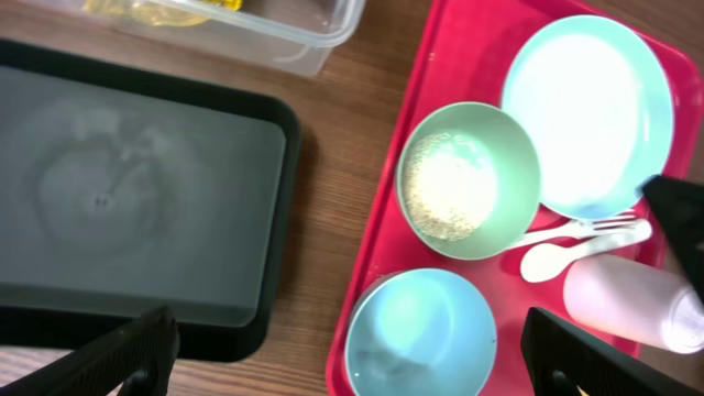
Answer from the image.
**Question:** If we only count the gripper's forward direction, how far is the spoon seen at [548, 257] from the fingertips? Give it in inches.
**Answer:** 7.9 in

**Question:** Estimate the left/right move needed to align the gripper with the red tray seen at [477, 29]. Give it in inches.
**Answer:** Right by 4.4 in

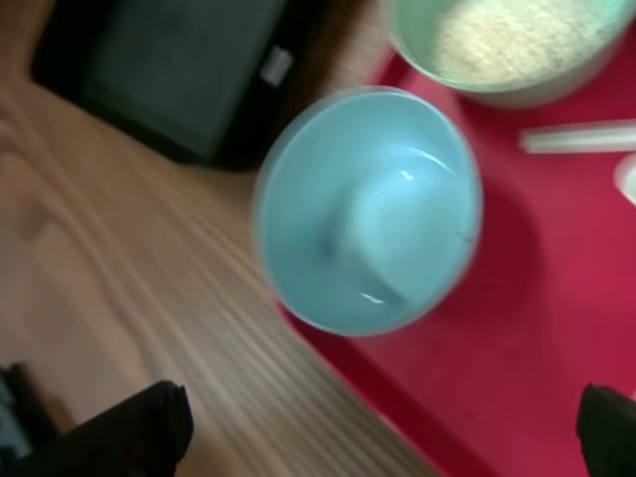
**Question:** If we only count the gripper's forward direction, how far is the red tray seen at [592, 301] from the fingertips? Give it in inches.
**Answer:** 4.3 in

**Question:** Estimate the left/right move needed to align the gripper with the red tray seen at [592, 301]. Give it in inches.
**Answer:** Right by 3.8 in

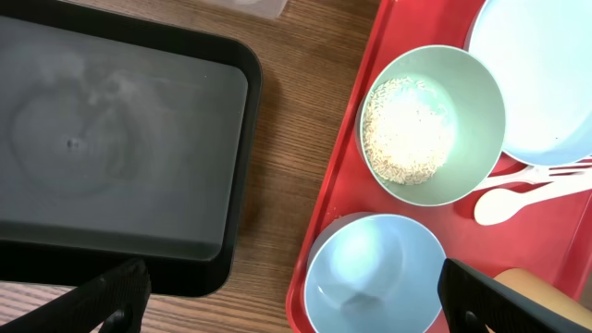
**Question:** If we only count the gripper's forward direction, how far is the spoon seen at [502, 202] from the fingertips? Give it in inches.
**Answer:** 6.7 in

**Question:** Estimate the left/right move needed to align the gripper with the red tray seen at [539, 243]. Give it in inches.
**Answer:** Right by 10.0 in

